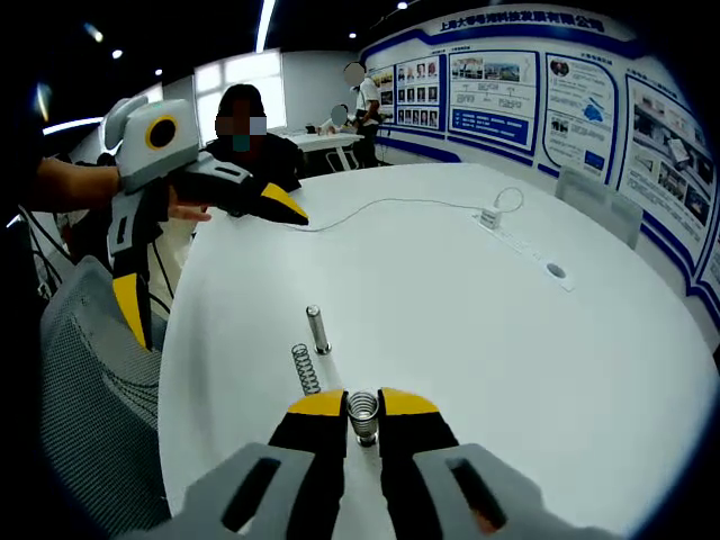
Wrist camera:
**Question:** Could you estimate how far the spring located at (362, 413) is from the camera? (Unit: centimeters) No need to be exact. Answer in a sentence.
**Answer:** The estimated depth of the spring located at (362, 413) from the camera is 11 cm.

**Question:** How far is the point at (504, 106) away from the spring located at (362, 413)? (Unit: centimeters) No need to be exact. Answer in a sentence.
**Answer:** The segment joining the point at (504, 106) and the spring located at (362, 413) has a length of 254 cm.

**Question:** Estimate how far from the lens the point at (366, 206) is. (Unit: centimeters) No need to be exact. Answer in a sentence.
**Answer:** Measured from the camera, the point at (366, 206) is 50 cm away.

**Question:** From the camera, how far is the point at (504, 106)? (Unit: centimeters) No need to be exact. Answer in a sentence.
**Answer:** Along the camera's viewing axis, the point at (504, 106) is 149 cm out.

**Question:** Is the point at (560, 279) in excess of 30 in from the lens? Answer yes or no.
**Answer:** no

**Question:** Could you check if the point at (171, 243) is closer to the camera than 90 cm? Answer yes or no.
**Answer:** no

